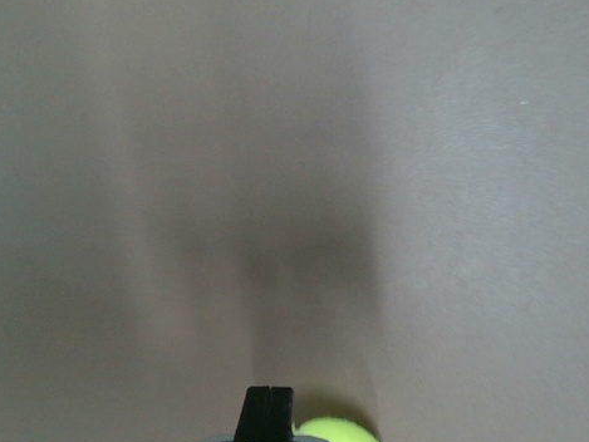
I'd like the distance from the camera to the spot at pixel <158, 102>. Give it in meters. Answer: 0.26
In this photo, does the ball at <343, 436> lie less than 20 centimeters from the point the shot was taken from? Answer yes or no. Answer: No.
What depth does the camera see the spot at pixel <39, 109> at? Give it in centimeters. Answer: 27
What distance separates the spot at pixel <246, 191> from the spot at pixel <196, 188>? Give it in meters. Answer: 0.03
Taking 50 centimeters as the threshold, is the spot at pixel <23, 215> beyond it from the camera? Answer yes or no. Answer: No.
